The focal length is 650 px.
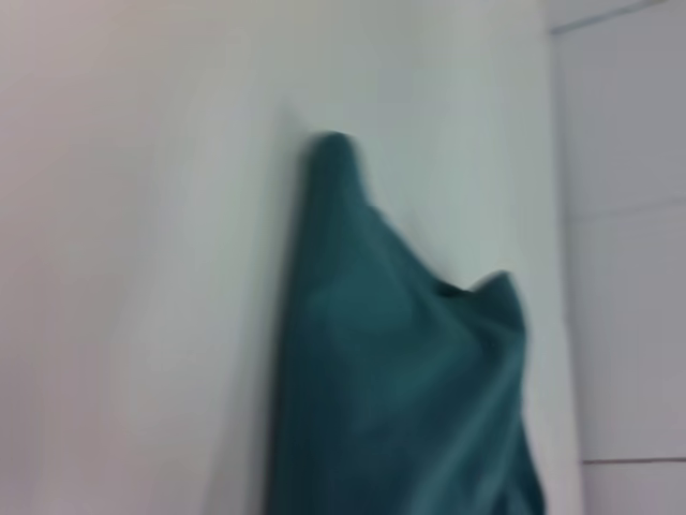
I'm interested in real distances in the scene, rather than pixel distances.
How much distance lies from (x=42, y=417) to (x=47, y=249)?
0.047m

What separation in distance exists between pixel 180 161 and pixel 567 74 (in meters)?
1.052

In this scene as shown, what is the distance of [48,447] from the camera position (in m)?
0.182

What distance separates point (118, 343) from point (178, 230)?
1.94 inches

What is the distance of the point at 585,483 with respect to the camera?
906mm

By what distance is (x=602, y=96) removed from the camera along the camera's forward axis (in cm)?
109.9

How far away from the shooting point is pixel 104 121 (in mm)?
216

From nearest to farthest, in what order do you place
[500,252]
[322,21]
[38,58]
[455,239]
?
[38,58], [322,21], [455,239], [500,252]

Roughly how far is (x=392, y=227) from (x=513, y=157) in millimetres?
469

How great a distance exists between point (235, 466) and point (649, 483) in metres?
0.801

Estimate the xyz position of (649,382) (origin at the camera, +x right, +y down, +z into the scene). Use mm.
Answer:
(434, 167, 914)

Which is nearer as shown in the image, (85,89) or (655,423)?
(85,89)

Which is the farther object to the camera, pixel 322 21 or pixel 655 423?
pixel 655 423

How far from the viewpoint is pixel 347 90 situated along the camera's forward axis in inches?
15.58

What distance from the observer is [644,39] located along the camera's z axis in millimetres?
1091

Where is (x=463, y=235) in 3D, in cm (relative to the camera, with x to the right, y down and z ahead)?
(11.1, -2.3, 57.0)

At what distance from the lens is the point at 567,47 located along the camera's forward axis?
3.809ft

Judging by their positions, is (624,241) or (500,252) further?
(624,241)

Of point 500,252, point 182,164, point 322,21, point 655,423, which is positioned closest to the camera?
point 182,164

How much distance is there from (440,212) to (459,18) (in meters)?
0.261

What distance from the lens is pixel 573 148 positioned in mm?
1095

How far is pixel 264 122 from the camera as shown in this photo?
30.3 centimetres

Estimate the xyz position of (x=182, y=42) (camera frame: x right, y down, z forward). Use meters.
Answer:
(-0.060, -0.087, 0.259)
